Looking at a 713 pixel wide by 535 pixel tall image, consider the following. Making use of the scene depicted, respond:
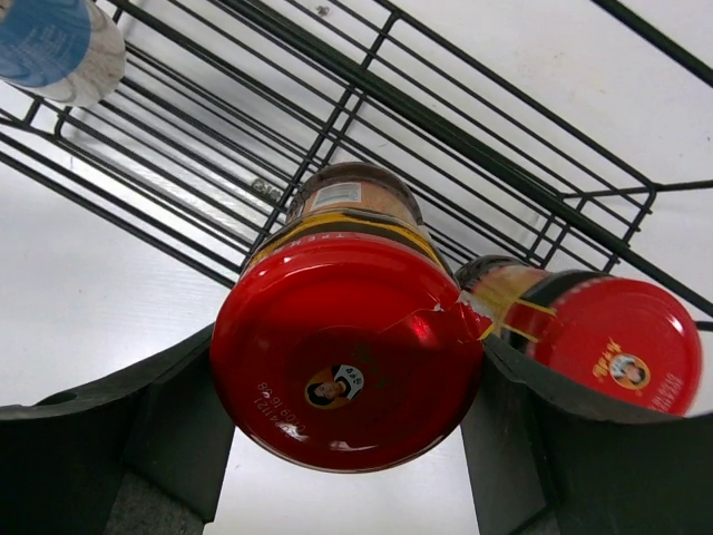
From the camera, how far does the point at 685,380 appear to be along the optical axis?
0.159m

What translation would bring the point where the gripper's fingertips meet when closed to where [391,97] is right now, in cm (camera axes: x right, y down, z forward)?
(1.5, -8.3, 1.7)

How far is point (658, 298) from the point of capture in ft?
0.511

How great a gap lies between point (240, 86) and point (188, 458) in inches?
14.49

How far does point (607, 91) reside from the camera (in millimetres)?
420

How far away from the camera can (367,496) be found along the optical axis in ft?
1.473

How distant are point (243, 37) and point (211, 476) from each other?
387 mm

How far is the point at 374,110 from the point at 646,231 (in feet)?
0.982

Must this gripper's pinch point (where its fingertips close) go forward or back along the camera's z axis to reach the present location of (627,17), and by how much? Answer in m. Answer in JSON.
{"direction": "forward", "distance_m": 0.024}

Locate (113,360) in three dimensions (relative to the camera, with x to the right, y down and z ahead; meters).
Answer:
(-0.241, 0.092, 0.412)

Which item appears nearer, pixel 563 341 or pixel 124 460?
pixel 124 460

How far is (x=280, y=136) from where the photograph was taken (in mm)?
399

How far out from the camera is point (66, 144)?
386 mm

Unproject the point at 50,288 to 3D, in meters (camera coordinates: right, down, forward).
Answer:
(-0.292, 0.022, 0.400)

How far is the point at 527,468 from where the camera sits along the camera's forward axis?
0.072 m

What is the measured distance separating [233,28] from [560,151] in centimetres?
32.5

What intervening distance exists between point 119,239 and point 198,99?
14.7 centimetres

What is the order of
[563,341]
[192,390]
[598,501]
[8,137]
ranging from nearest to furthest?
[598,501], [192,390], [563,341], [8,137]

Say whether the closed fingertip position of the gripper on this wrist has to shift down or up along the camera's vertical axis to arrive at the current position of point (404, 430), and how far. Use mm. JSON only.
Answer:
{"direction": "down", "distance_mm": 22}

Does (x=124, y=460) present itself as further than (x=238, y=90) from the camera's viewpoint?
No

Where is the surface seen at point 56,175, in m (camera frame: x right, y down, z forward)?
(-0.279, -0.080, 0.389)

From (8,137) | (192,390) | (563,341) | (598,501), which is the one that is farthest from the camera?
(8,137)

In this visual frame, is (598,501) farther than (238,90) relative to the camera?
No

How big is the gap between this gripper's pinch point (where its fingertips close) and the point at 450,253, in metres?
0.292

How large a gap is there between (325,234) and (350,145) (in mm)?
323

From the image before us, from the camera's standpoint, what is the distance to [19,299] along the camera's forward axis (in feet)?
1.308

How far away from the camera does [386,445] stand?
110 mm
